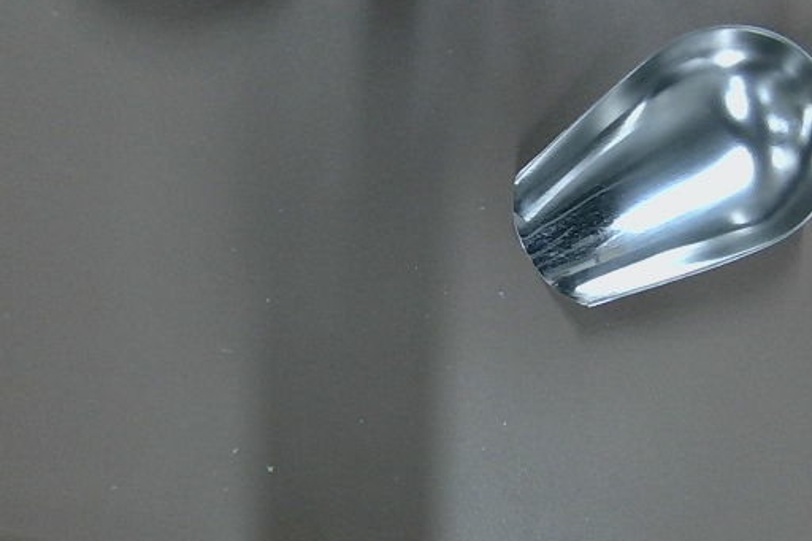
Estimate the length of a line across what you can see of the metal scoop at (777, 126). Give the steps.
Physical span ~ 8.8 cm
Edge pixels: (742, 25), (809, 217)
Span in the image = sqrt((809 - 742)**2 + (217 - 25)**2) = 203 px
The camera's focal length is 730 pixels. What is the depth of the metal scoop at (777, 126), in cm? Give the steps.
Distance from the camera = focal length * physical span / span in the image = 730 * 8.8 / 203 = 31.6 cm
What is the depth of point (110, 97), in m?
0.361
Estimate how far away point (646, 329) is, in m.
0.357
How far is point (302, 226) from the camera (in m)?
0.360
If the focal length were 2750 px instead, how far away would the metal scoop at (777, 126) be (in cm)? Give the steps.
Distance from the camera = focal length * physical span / span in the image = 2750 * 8.8 / 203 = 119.2 cm
